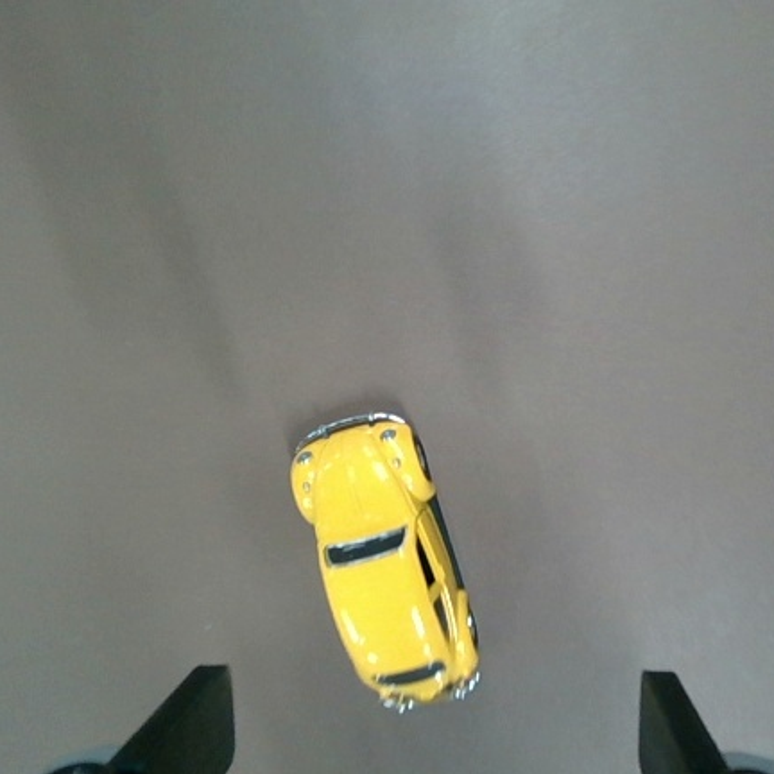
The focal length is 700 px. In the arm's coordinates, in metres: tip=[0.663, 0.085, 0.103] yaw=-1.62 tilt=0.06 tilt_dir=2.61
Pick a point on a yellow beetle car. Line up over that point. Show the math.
Yellow beetle car: at (387, 567)
Where the gripper would land: (464, 543)
Offset right in the picture ≈ -0.024 m
Offset up in the picture ≈ 0.004 m
Picture right, in the arm's axes = (cos(yaw), sin(yaw)) = (cos(-1.62), sin(-1.62)) = (-0.049, -0.999)
Picture up, in the arm's axes = (-sin(yaw), cos(yaw)) = (0.999, -0.049)
Move = offset right * picture right + offset up * picture up = -0.024 * (-0.049, -0.999) + 0.004 * (0.999, -0.049) = (0.005, 0.024) m
Goal = tip + move = (0.663, 0.085) + (0.005, 0.024) = (0.668, 0.109) m
Distance to move = sqrt(0.005^2 + 0.024^2) = 0.025 m
Lined up before the move (within 0.02 m)? 0.025 >= 0.02, so no
